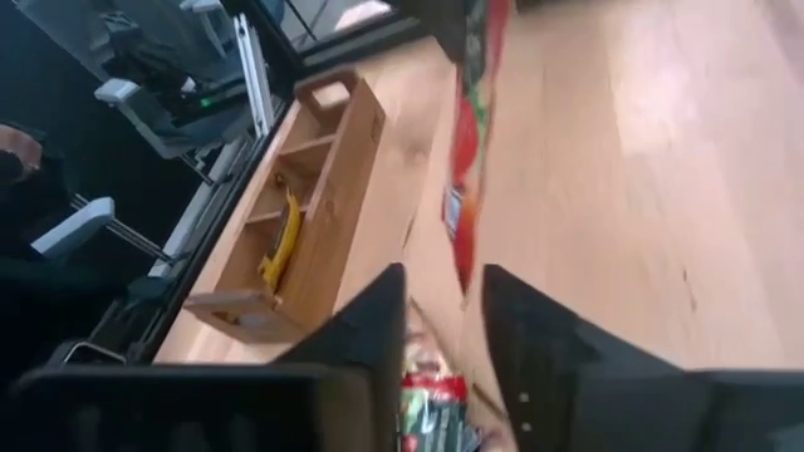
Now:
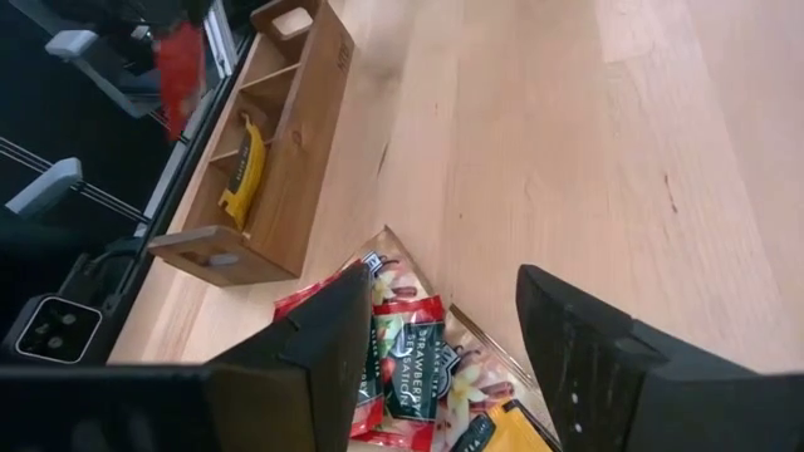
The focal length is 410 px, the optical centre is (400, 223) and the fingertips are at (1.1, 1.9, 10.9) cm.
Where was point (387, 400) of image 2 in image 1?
out of view
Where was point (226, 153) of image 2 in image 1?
[262, 216]
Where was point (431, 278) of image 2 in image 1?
[454, 356]
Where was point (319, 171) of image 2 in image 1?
[348, 238]
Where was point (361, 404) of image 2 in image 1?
out of view
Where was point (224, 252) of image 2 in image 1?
[254, 314]
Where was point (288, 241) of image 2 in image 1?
[315, 307]
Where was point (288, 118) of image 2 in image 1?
[323, 188]
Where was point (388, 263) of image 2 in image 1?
[413, 335]
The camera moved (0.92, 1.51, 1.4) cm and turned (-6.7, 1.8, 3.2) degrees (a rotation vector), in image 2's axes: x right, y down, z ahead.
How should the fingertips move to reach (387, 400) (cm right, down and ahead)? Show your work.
In image 1: out of view, so can't triangulate
Depth by eye ≈ 18.6 cm
Right of the camera = (x - centre x) · depth / focal length = (387 - 400) · 18.6 / 410 = -0.6 cm
Down from the camera = (y - centre y) · depth / focal length = (400 - 223) · 18.6 / 410 = 8.0 cm
Offset = (right, down, depth) - fingertips = (-0.6, 8.0, 18.6) - (1.1, 1.9, 10.9) = (-1.7, 6.1, 7.7) cm
If I closed now, would that point be between the fingertips? no
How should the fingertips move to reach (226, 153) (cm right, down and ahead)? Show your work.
In image 1: (262, 216)
Lens distortion: small
Without the rotation = (262, 216) rotated by (6.7, -1.8, -3.2) degrees = (245, 176)
Parallax in y = 176 - 153 = 23 px
Pixels from centre = 176 - 223 = -47 px
Depth = (focal length · move down - pixels from centre · move ahead) / parallax = (410 · 1.51 - (-47) · 1.4) / 23 = (619.1 - (-65.8)) / 23 = 684.9 / 23 = 29.8 cm
Right of the camera = (x - centre x) · depth / focal length = (226 - 400) · 29.8 / 410 = -12.6 cm
Down from the camera = (y - centre y) · depth / focal length = (153 - 223) · 29.8 / 410 = -5.1 cm
Offset = (right, down, depth) - fingertips = (-12.6, -5.1, 29.8) - (1.1, 1.9, 10.9) = (-13.7, -7.0, 18.9) cm
If I closed now, would that point be between the fingertips? no
